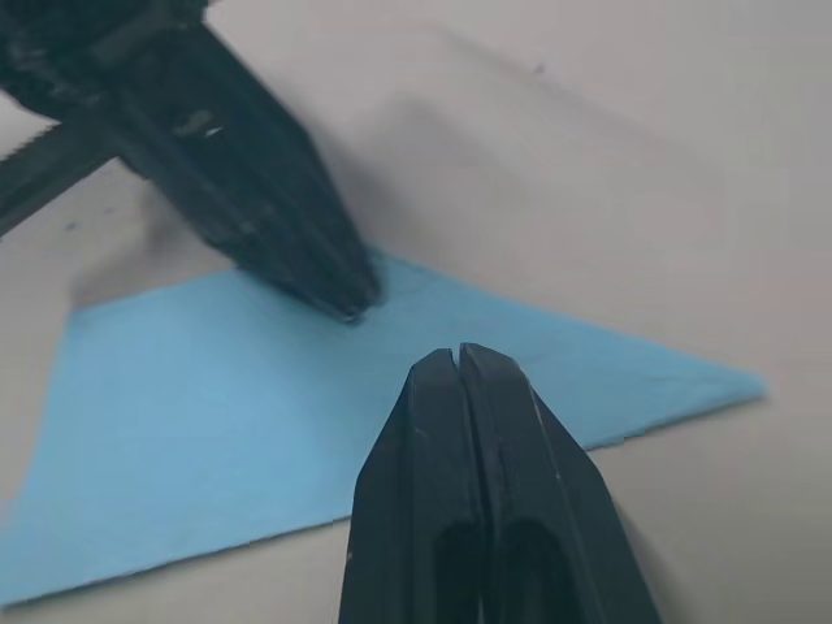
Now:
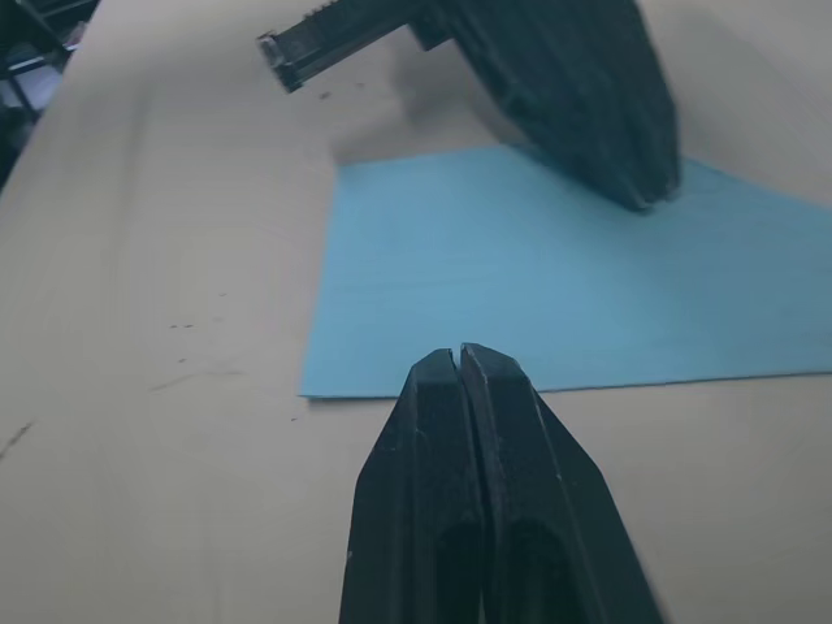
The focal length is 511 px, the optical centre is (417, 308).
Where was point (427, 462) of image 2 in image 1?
on the gripper
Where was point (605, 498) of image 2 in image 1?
on the gripper
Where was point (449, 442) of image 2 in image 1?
on the gripper
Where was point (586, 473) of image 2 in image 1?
on the gripper
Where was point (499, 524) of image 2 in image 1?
on the gripper
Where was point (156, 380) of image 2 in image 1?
out of view
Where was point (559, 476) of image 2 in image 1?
on the gripper
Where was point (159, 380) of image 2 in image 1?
out of view
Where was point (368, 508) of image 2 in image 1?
on the gripper
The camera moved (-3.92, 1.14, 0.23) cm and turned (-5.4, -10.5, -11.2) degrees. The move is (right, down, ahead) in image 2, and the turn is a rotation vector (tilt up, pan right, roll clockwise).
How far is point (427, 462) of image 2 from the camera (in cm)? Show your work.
Match in image 1: it moves with the camera, so can't triangulate
Depth ≈ 6.5 cm
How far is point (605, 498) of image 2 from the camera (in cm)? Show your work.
Match in image 1: it moves with the camera, so can't triangulate
Depth ≈ 6.4 cm
